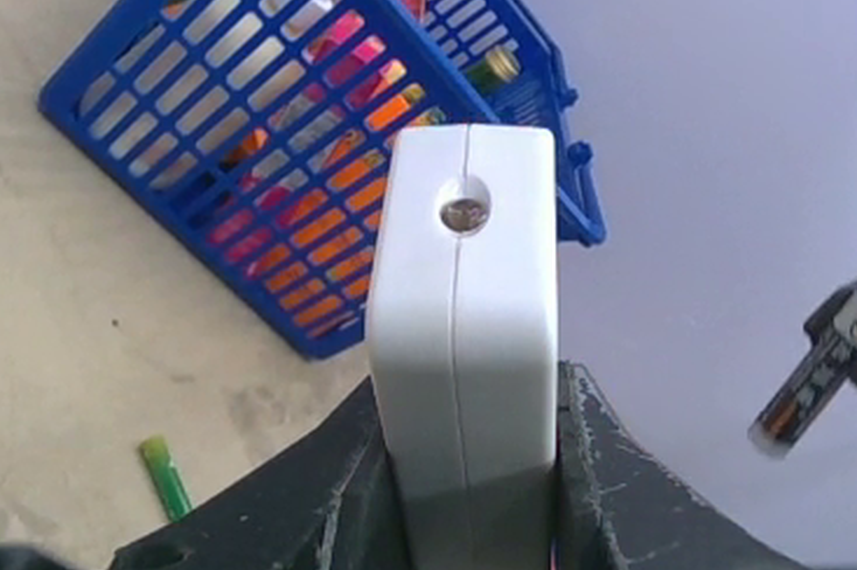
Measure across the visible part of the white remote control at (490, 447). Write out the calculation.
Real size ≈ 1.9 cm
Opposite edges: (388, 447), (554, 447)
Size in pixels = 554 − 388 = 166 px
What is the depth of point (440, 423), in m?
0.099
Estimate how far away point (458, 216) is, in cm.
10.3
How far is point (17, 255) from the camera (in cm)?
42.7
